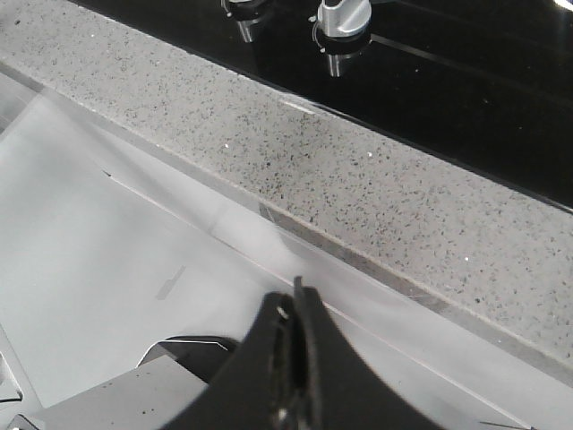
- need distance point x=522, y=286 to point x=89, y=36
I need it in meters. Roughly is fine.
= 0.40
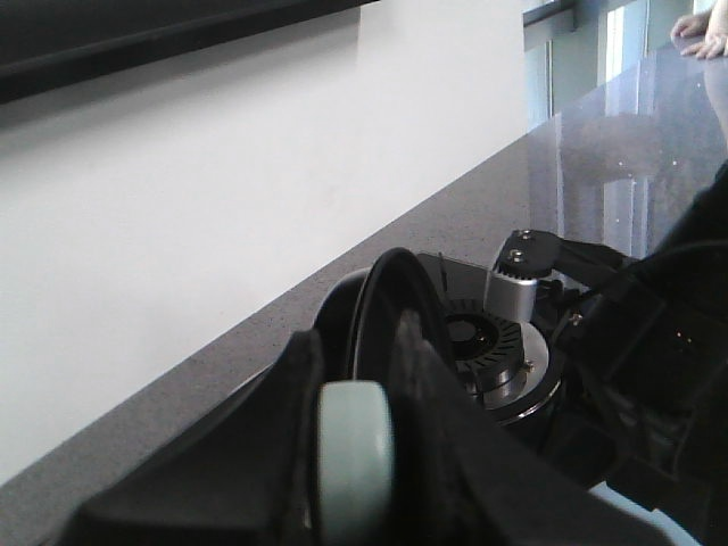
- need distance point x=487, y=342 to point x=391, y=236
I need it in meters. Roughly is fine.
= 0.34
